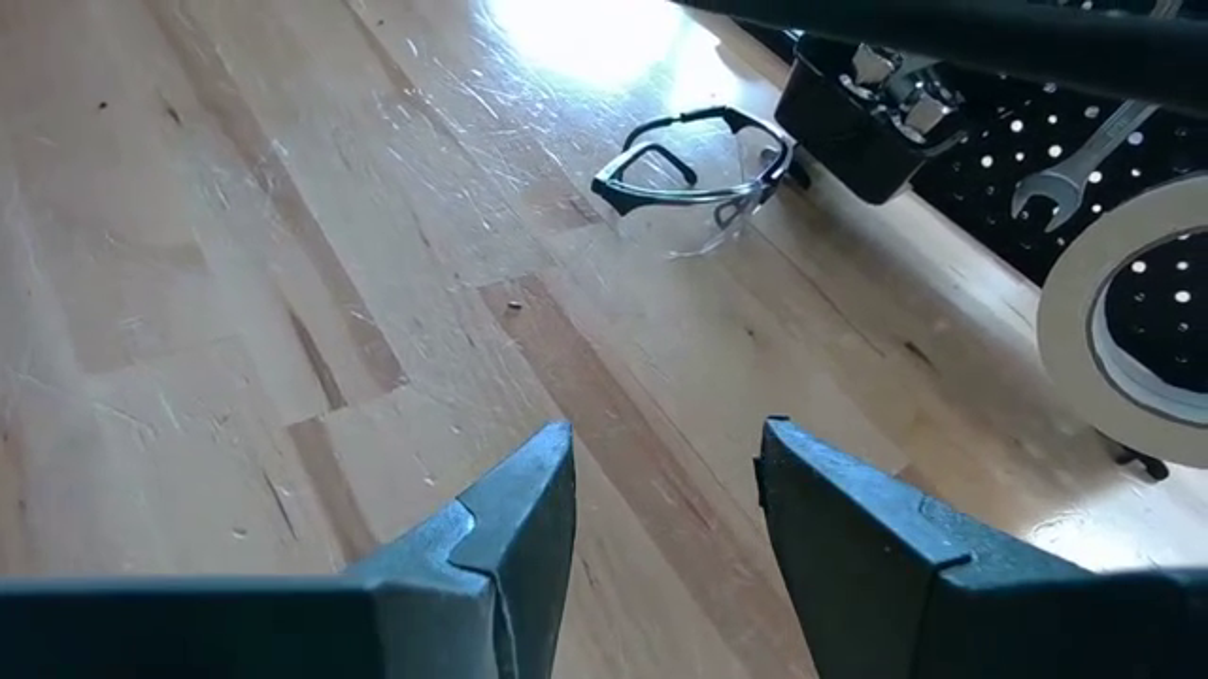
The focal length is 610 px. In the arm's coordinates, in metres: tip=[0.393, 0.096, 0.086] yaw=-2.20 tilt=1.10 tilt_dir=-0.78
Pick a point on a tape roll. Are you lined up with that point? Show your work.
Tape roll: pixel (1146, 310)
Spot straight below the gripper: (556, 619)
Gap right in the image: about 0.325 m
Gap up in the image: about 0.184 m
Image right, in the arm's axes = (cos(yaw), sin(yaw)) = (cos(-2.20), sin(-2.20)) = (-0.589, -0.808)
Image up, in the arm's axes = (-sin(yaw), cos(yaw)) = (0.808, -0.589)
Move = gap right * image right + gap up * image up = 0.325 * (-0.589, -0.808) + 0.184 * (0.808, -0.589) = (-0.043, -0.371) m
Target = tip + move = (0.393, 0.096) + (-0.043, -0.371) = (0.350, -0.275) m
Length of the move = sqrt((-0.043)^2 + (-0.371)^2) = 0.373 m
Lined up (within 0.02 m)? 0.373 >= 0.02, so no
